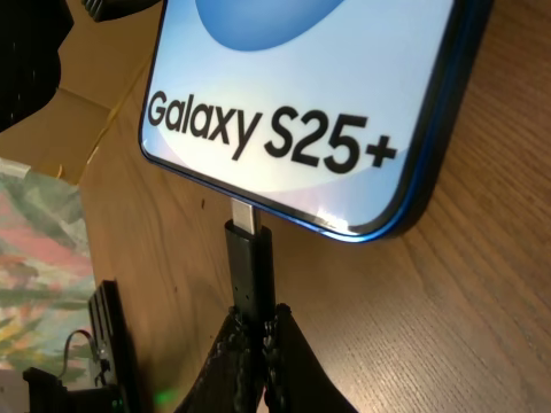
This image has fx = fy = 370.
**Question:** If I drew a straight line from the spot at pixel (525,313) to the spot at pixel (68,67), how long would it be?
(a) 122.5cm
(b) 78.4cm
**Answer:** (b)

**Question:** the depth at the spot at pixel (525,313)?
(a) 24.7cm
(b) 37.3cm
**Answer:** (a)

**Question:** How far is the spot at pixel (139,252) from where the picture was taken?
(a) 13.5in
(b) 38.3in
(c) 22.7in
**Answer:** (c)

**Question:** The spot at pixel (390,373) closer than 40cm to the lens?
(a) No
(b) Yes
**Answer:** (b)

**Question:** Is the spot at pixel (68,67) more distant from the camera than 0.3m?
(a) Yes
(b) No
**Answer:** (a)

